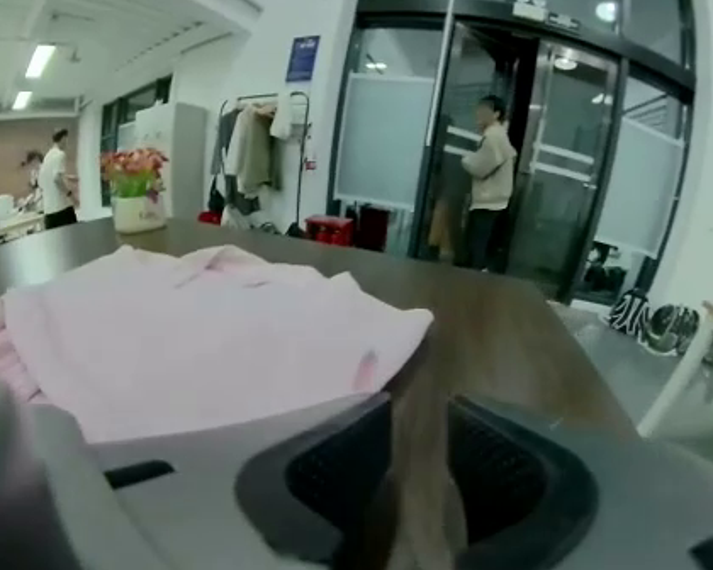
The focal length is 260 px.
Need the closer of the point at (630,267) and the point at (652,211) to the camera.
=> The point at (652,211).
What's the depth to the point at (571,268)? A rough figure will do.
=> About 1.9 meters from the camera.
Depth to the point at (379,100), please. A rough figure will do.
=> Around 2.1 meters.
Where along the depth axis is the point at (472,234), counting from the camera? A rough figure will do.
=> 2.1 meters, roughly.
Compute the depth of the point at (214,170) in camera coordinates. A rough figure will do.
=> Maybe 2.1 meters.
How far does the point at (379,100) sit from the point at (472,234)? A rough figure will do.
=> They're about 1.6 meters apart.
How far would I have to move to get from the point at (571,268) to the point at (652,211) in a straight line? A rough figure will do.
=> Close to 1.1 meters.
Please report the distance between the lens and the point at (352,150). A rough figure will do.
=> Roughly 2.4 meters from the viewpoint.
